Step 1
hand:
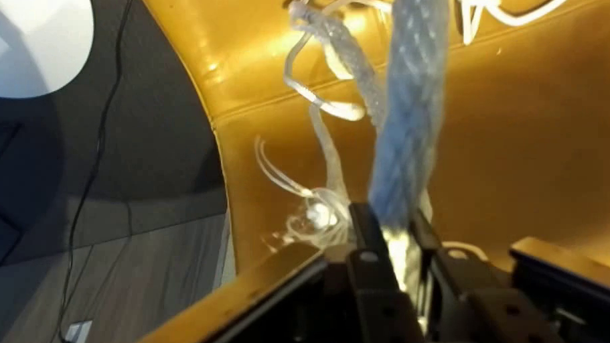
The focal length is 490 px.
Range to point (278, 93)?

The image puts point (278, 93) at a depth of 0.538 meters.

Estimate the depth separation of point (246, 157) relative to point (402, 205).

In this image, point (246, 157) is behind point (402, 205) by roughly 0.368 meters.

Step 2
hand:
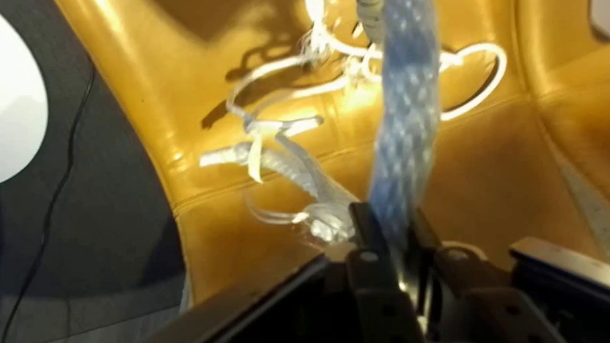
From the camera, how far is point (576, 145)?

In this image, the depth of point (576, 145) is roughly 0.524 meters.

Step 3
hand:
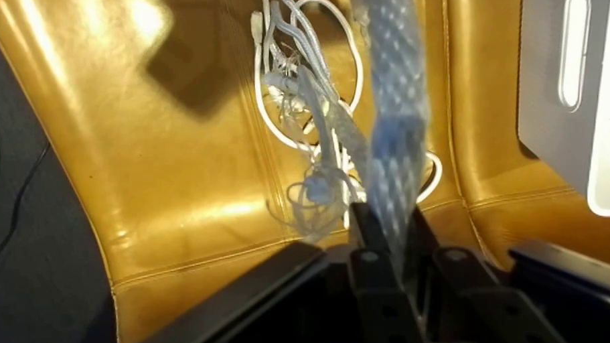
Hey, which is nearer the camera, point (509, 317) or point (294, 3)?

Between point (509, 317) and point (294, 3), the one that comes first in depth is point (509, 317).

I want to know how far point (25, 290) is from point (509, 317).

In the real scene, point (25, 290) and point (509, 317) are separated by 1.544 meters, point to point.

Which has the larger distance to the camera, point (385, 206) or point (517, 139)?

Between point (385, 206) and point (517, 139), the more distant from the lens is point (517, 139).

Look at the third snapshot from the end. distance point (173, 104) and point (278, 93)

Point (173, 104) and point (278, 93) are 0.945 meters apart.

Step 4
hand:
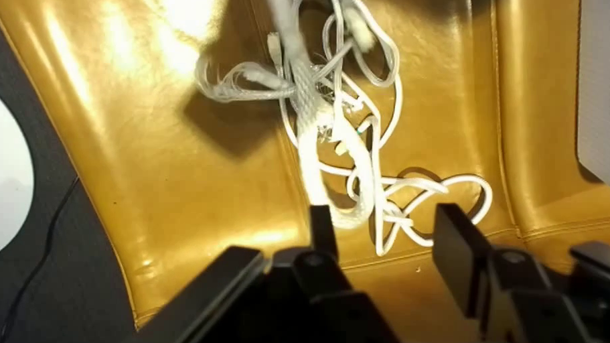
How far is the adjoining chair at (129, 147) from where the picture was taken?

Looking through the camera, the adjoining chair at (129, 147) is about 0.489 meters away.

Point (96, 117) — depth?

The camera sees point (96, 117) at a depth of 0.477 meters.

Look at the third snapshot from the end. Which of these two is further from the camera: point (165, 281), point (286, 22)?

Of point (165, 281) and point (286, 22), the one sitting further away is point (165, 281).

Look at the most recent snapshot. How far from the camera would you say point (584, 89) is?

The z-distance from the camera to point (584, 89) is 0.475 meters.

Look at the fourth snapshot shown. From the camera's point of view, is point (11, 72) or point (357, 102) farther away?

Of the two, point (357, 102) and point (11, 72), the farther is point (11, 72).

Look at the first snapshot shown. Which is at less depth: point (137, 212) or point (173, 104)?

In the depth comparison of point (137, 212) and point (173, 104), the closer one is point (173, 104).

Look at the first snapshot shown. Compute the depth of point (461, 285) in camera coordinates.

By my estimate, point (461, 285) is 0.114 meters from the camera.

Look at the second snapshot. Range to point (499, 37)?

The image puts point (499, 37) at a depth of 0.527 meters.

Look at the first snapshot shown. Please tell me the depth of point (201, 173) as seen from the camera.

Relative to the camera, point (201, 173) sits at a depth of 1.570 meters.

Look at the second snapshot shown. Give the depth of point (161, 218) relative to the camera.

The camera sees point (161, 218) at a depth of 1.447 meters.

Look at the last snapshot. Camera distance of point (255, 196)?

The range from the camera to point (255, 196) is 0.516 meters.

